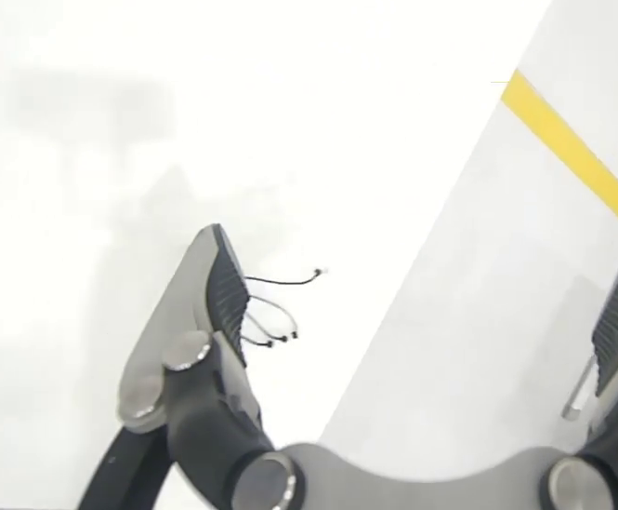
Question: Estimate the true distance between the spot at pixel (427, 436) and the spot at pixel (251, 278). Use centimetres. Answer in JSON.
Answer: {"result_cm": 125.3}

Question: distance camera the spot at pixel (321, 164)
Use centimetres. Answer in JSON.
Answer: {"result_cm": 30.5}

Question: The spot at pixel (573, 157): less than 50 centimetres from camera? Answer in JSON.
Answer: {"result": false}

